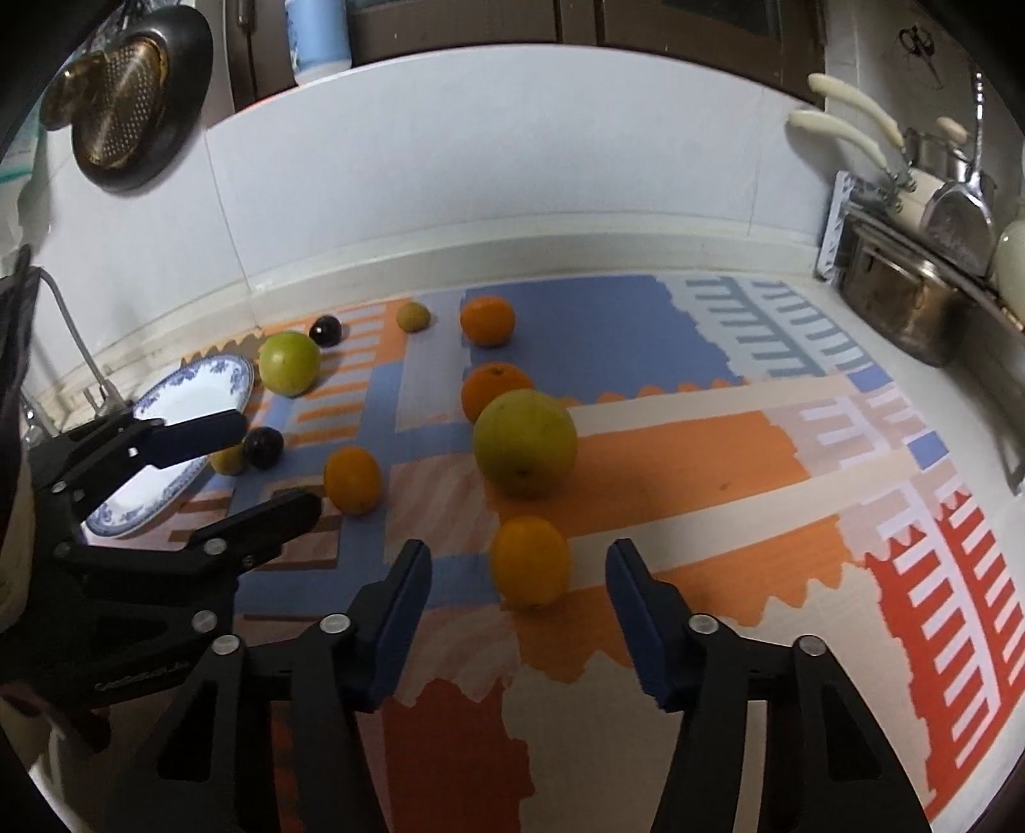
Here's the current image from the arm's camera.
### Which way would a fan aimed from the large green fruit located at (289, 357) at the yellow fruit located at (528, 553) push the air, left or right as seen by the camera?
right

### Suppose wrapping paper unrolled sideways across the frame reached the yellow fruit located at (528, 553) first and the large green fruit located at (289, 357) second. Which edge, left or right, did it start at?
right

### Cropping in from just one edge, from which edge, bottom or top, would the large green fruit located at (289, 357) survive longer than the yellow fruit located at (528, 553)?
bottom

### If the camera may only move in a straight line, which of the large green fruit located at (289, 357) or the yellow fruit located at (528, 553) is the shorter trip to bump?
the yellow fruit

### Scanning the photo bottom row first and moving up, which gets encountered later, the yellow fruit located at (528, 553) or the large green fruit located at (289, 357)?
the large green fruit

